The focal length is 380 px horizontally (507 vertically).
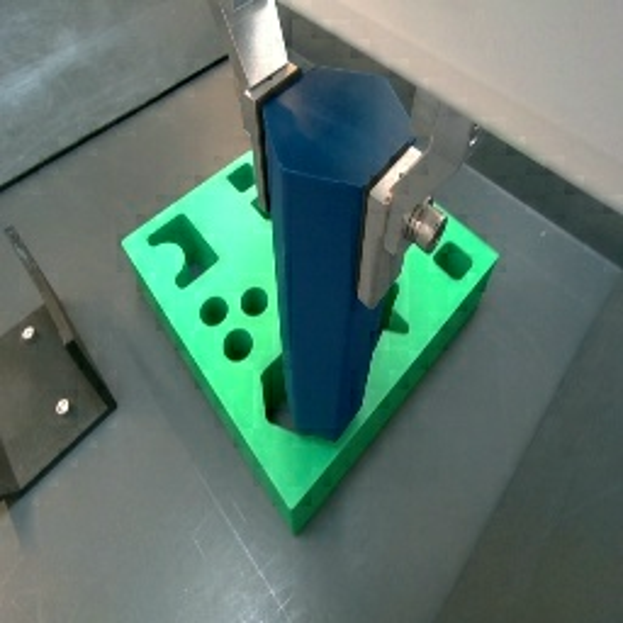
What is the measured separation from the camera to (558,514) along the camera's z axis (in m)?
0.237

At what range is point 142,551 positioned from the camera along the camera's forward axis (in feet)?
0.869

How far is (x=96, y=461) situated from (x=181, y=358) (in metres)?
0.088

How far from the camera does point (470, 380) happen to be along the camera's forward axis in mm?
321

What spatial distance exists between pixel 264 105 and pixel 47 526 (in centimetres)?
28.1

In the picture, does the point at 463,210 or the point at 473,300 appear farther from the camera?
the point at 463,210

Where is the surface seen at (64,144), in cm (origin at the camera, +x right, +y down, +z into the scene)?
(-30.2, -15.7, 47.3)

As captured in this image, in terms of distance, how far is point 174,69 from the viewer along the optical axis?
538 mm

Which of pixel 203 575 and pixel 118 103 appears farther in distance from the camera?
pixel 118 103

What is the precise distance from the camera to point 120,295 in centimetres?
37.0

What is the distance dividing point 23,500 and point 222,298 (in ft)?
0.611

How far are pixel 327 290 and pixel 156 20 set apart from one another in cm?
52.3

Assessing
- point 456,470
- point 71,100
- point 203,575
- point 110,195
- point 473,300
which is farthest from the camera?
point 71,100

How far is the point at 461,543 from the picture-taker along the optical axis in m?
0.263

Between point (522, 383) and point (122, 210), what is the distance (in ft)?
1.393

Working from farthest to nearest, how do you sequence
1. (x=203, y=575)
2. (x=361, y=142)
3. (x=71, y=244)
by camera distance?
(x=71, y=244) > (x=203, y=575) > (x=361, y=142)

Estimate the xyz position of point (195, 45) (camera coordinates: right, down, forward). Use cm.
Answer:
(-15.9, -29.2, 55.1)

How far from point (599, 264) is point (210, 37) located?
546 millimetres

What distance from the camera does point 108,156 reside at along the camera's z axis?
18.63 inches

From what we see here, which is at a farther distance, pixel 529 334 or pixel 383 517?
pixel 529 334

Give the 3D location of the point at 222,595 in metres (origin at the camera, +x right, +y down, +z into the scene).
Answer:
(-0.055, 0.142, 0.252)

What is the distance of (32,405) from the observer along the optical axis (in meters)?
0.311

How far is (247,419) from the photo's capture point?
0.839 feet
